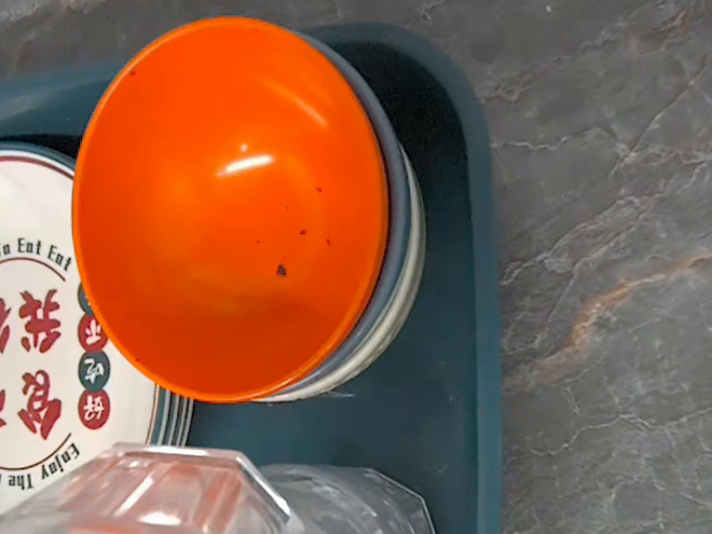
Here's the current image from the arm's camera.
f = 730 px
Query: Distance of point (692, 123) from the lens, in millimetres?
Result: 296 mm
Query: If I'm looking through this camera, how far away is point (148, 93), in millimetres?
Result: 250 mm
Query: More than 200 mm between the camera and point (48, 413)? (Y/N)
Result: Y
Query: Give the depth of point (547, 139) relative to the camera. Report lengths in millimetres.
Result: 312 mm
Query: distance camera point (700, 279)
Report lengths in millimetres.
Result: 285 mm
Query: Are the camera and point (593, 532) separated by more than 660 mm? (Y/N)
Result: N
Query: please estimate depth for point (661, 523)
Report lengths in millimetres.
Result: 273 mm
